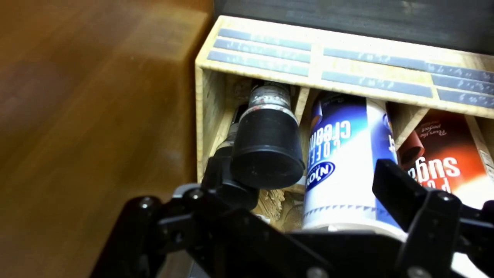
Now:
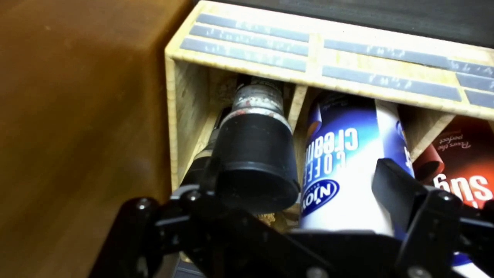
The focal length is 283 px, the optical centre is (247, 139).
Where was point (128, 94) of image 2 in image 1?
[170, 98]
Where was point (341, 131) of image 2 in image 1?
[337, 123]
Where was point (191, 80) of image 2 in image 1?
[213, 83]
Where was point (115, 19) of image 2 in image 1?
[165, 44]
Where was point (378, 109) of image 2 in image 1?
[368, 105]
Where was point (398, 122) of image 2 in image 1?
[385, 115]
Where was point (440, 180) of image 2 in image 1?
[420, 161]
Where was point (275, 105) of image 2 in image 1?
[284, 102]
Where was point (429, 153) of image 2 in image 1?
[412, 140]
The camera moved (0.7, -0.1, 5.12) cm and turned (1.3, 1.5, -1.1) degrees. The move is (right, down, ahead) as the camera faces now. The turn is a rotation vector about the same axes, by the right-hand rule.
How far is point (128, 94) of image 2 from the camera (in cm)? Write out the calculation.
Match in image 1: (170, 98)
Lens distortion: small
With the camera's turn undone = (170, 98) rotated by (-1.3, -1.5, 1.1) degrees = (163, 103)
Shift in x = 163 - 128 = 35 px
Pixels from centre = 163 - 247 = -84 px
Depth = (focal length · move right - pixels from centre · move ahead) / shift = (283 · 0.7 - (-84) · 5.12) / 35 = (198.1 - (-430.08)) / 35 = 628.18 / 35 = 17.9 cm
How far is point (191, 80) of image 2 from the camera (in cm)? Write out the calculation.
Match in image 1: (213, 83)
Lens distortion: small
With the camera's turn undone = (213, 83) rotated by (-1.3, -1.5, 1.1) degrees = (207, 89)
Shift in x = 207 - 191 = 16 px
Pixels from centre = 207 - 247 = -40 px
Depth = (focal length · move right - pixels from centre · move ahead) / shift = (283 · 0.7 - (-40) · 5.12) / 16 = (198.1 - (-204.8)) / 16 = 402.9 / 16 = 25.2 cm
